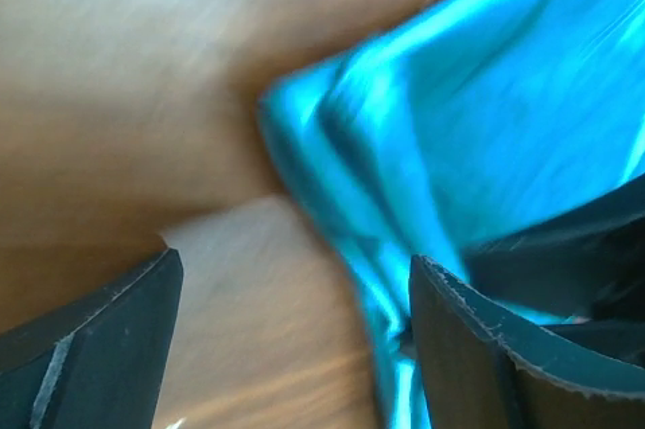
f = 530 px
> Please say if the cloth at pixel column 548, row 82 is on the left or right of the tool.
Hmm, right.
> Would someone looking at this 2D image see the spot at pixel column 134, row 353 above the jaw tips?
No.
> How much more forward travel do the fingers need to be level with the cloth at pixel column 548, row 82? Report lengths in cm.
Estimated 11.2 cm.
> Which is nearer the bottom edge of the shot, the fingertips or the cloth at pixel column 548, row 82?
The fingertips are closer to the bottom edge than the cloth at pixel column 548, row 82.
